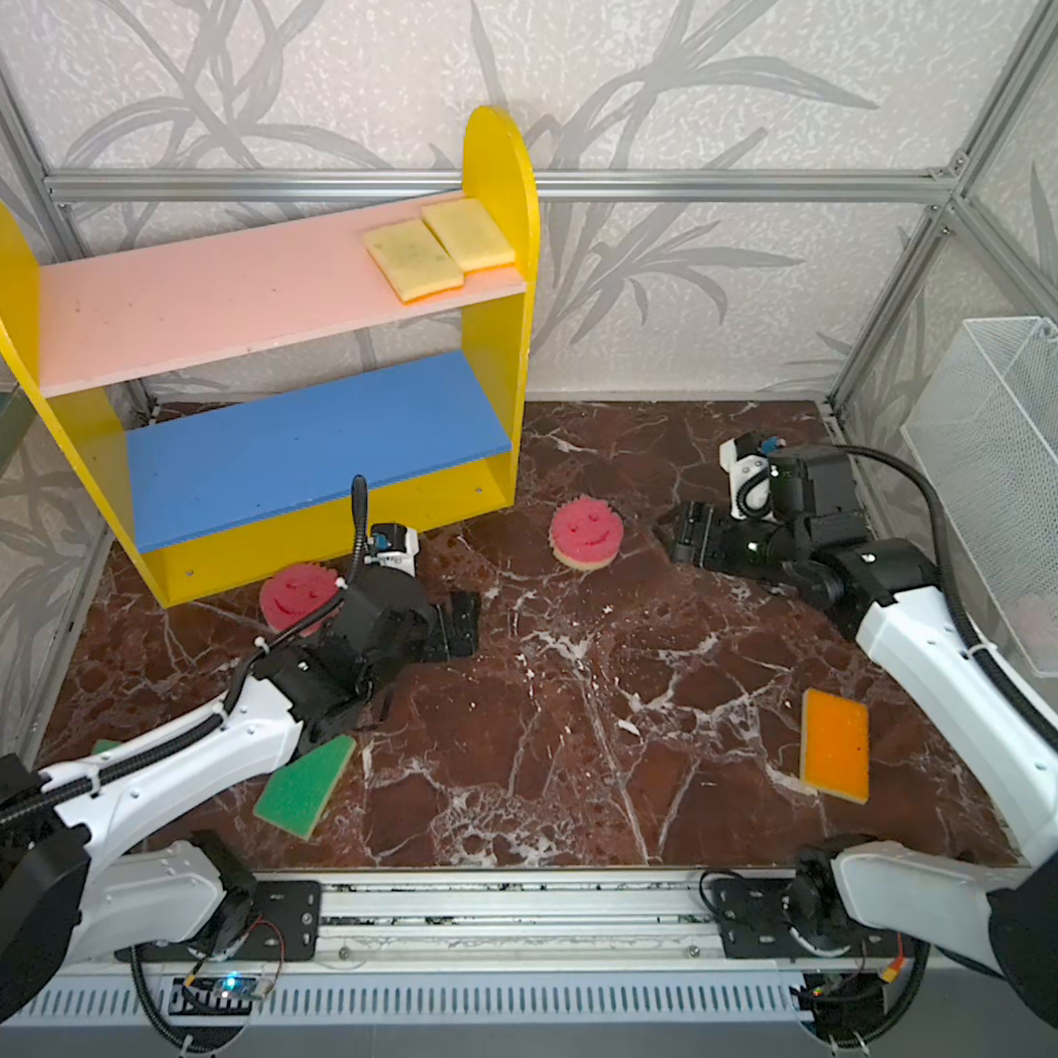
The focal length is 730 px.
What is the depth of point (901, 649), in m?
0.524
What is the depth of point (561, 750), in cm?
87.1
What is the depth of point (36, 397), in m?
0.681
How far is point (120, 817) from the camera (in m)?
0.450
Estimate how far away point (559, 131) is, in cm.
93.7
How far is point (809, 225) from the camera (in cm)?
104.8
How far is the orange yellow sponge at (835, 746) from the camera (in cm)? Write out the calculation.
Edges: (798, 746), (872, 746)
Physical size ≈ 8.2 cm
Size in pixels = 872 - 798 = 74 px
Distance = focal length × physical size / size in pixels = 730 × 8.2 / 74 = 80.9 cm
